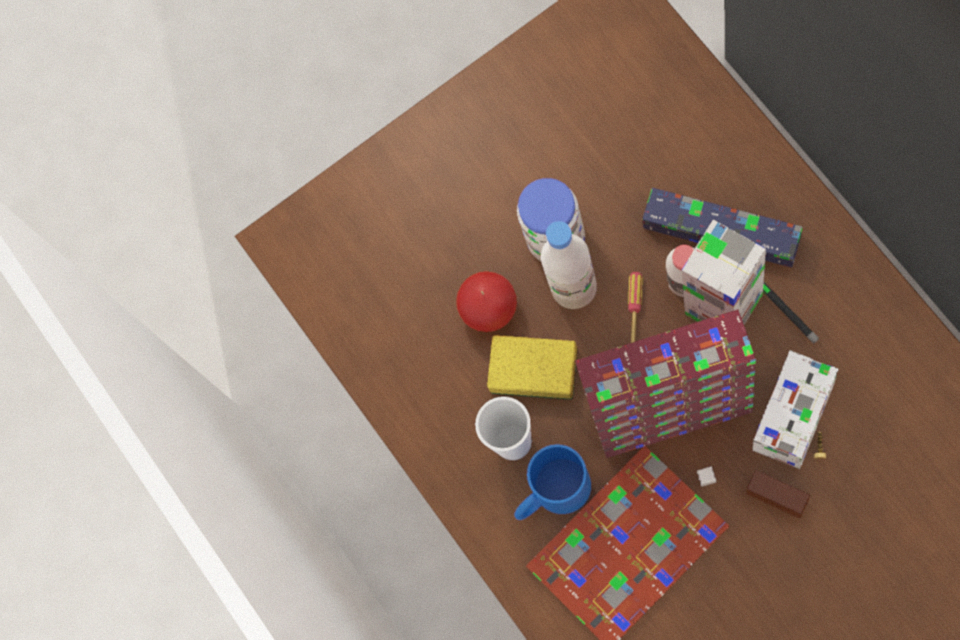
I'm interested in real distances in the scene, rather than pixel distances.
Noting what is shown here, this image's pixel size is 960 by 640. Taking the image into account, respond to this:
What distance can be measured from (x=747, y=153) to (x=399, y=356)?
20.97 inches

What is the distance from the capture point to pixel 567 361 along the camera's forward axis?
2365mm

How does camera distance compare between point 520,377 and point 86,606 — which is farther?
point 86,606

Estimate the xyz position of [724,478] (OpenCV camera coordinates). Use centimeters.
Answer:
(30.9, 20.0, 233.4)

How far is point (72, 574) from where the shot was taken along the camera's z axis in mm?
3091

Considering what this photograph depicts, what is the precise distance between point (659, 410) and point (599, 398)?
12.7 cm

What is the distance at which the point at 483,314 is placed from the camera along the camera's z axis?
2.36m

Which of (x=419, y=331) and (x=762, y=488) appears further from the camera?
(x=419, y=331)

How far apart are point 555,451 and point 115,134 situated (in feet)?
4.35

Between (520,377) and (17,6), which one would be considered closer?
(520,377)

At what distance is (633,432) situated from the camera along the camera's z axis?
7.419 ft

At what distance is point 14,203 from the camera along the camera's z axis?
10.770 feet

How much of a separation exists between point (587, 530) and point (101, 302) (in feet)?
2.21

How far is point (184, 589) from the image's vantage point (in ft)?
10.04

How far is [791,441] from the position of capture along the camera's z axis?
7.424ft

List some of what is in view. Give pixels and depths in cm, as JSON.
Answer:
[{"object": "box", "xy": [794, 409], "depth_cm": 227.3}, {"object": "sponge", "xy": [532, 367], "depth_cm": 236.9}]

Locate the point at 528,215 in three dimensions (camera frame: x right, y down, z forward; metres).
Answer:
(0.061, -0.131, 2.314)

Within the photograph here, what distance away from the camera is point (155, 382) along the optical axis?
2264 millimetres
